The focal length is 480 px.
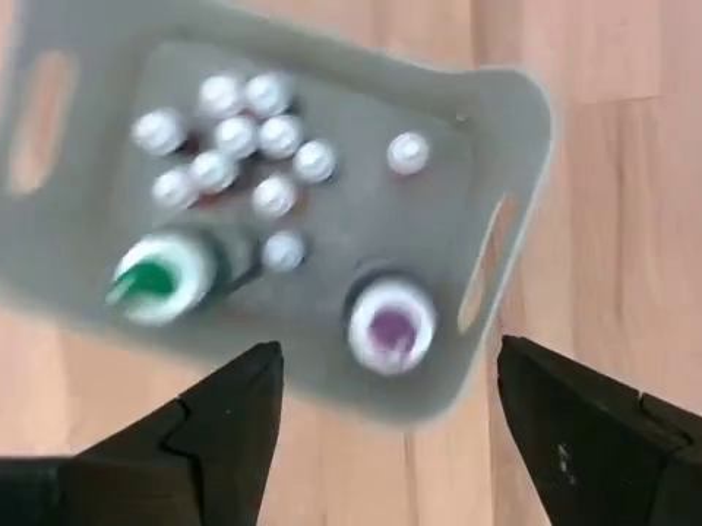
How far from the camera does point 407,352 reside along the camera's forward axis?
15.8cm

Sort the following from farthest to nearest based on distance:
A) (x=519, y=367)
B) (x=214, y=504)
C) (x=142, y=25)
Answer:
1. (x=142, y=25)
2. (x=519, y=367)
3. (x=214, y=504)

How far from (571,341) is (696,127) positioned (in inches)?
4.99

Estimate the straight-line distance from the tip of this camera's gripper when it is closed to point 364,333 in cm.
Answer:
5.0

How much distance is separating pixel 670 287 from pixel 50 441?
1.163 feet

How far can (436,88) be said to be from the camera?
24.1 centimetres

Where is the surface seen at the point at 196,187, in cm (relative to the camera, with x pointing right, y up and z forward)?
(-7.1, 3.5, 21.7)

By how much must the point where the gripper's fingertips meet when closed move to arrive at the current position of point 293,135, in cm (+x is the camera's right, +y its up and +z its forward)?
(-3.4, 7.6, 9.7)

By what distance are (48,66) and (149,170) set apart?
74 mm

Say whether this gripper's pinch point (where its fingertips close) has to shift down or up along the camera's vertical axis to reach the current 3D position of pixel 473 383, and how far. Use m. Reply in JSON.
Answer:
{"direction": "down", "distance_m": 0.046}

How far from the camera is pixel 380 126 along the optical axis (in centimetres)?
24.3

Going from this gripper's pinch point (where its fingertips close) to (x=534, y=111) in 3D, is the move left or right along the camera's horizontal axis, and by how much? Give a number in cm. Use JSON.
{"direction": "right", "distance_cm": 6.0}

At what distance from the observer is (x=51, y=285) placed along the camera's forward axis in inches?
7.34

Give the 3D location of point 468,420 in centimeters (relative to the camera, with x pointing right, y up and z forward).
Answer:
(6.5, -8.7, 26.2)

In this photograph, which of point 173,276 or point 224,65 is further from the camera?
point 224,65

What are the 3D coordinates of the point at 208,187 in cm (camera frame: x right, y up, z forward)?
(-6.5, 3.4, 21.5)

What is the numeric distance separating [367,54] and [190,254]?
0.144 meters

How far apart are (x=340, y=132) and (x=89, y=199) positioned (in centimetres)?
13.6

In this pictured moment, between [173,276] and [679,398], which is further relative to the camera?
[679,398]

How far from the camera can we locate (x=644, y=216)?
0.250 meters

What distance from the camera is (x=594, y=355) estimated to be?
0.852 feet

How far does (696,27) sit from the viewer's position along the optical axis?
0.781ft

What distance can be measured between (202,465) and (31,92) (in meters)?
0.260

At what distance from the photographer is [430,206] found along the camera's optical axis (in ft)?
0.812

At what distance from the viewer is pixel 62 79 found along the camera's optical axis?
241 millimetres

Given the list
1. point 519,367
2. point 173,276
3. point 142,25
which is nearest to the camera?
point 519,367

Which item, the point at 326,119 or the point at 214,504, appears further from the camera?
the point at 326,119
